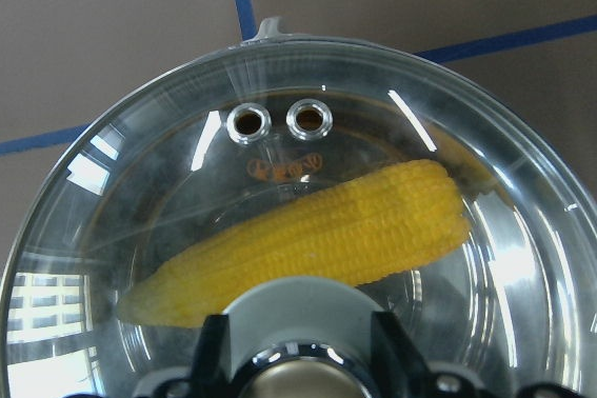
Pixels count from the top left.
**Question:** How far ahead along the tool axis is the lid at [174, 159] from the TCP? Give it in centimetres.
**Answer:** Looks like 7.2 centimetres.

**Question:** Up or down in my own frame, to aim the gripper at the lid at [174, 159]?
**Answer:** Move the gripper up.

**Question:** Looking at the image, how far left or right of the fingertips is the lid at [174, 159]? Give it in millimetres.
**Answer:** 53 millimetres left, more or less.

